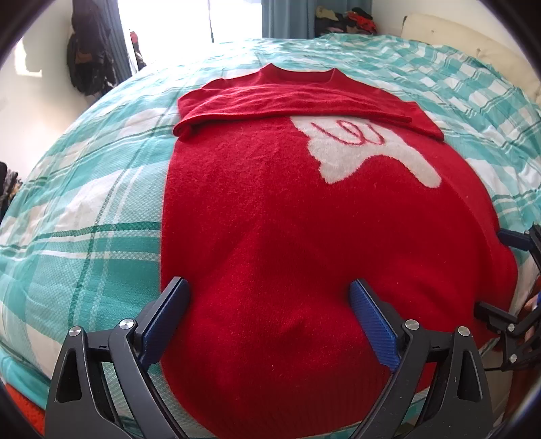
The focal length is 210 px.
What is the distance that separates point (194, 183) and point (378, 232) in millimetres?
122

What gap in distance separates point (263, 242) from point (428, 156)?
0.18 metres

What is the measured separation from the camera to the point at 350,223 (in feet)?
0.36

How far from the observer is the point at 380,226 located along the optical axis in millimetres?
107

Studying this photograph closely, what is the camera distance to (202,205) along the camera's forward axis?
12.5cm

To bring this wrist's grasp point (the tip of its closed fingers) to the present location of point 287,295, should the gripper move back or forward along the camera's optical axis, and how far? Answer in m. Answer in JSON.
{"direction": "back", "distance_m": 0.038}

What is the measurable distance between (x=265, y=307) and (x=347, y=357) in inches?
1.75

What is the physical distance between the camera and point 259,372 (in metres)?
0.07

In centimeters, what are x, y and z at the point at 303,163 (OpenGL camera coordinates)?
(2.5, 4.2, -14.1)

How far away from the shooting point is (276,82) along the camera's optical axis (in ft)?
0.95

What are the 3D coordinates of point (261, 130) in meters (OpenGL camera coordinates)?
(-0.006, 0.084, -0.177)

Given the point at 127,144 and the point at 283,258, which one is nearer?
the point at 283,258

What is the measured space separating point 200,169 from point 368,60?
0.91 meters

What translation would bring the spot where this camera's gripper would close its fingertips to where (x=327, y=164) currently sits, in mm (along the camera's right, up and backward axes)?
(43, 76, -9)

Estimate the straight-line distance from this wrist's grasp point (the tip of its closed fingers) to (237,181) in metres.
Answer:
0.07

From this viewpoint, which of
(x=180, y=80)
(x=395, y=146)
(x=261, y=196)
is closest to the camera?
(x=261, y=196)

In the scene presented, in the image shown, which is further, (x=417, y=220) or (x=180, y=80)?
(x=180, y=80)

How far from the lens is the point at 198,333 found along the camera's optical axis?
0.273 ft

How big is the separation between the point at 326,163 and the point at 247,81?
259 mm

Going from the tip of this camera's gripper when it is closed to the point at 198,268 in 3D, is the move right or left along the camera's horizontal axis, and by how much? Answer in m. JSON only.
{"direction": "left", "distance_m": 0.036}

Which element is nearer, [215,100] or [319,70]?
[215,100]

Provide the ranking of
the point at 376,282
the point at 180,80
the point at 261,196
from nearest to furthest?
the point at 376,282 < the point at 261,196 < the point at 180,80

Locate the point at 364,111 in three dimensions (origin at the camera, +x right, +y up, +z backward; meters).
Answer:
(0.114, 0.131, -0.202)

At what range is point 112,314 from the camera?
0.279ft

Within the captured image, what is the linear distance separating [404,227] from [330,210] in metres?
0.05

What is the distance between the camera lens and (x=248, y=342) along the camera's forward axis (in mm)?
78

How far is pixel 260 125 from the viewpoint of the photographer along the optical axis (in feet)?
0.61
